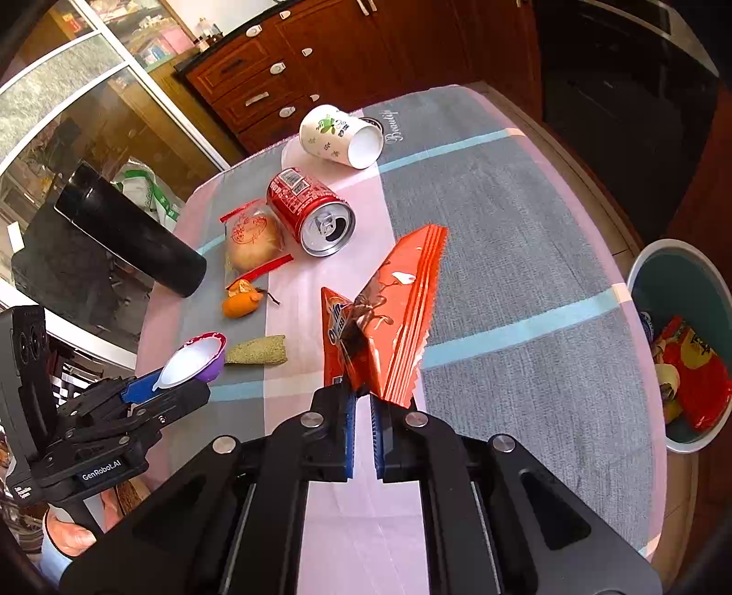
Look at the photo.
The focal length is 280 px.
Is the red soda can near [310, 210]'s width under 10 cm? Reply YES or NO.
YES
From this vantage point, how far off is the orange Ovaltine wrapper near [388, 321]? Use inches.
Somewhere near 3.8 in.
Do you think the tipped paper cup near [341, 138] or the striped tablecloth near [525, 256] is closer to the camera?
Pretty sure it's the striped tablecloth.
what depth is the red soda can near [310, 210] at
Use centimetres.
That's 21.9 cm.
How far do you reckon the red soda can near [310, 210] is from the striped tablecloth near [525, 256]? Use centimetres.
Close to 17.4 cm.
